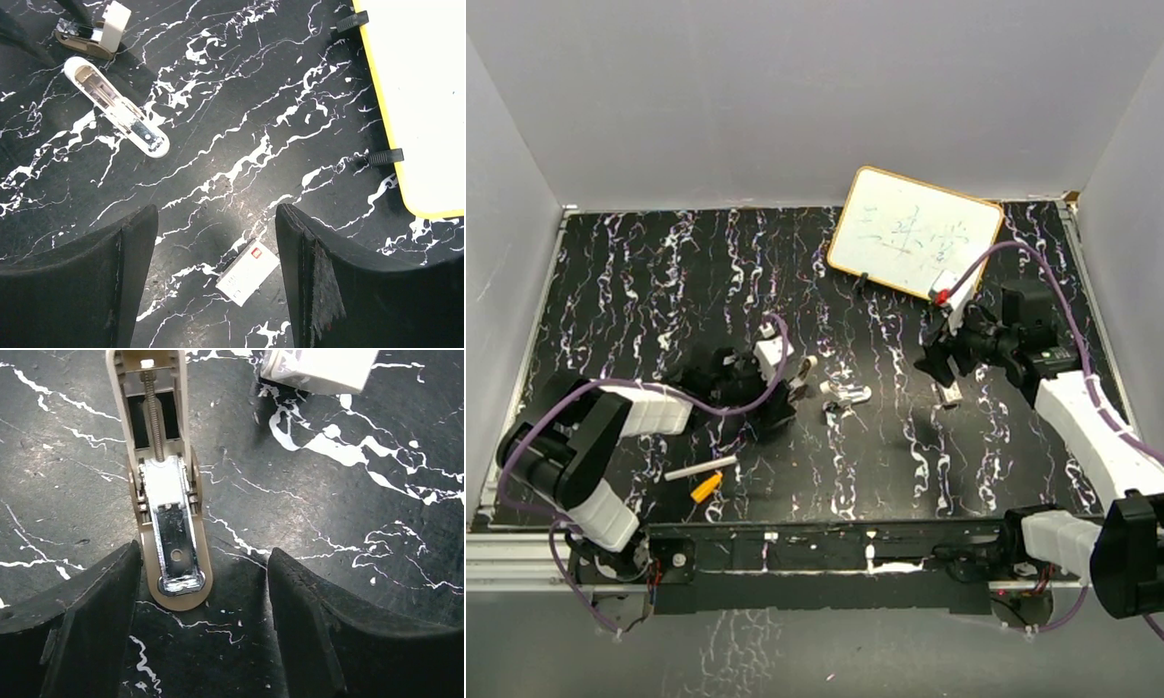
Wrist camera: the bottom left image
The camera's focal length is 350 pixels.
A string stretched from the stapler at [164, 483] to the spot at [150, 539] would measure 1.0 inches.
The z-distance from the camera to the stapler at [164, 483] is 5.2 inches.
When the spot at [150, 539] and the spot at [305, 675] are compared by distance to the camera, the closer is the spot at [305, 675].
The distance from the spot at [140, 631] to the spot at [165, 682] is 0.9 inches.
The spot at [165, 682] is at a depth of 5.8 inches.
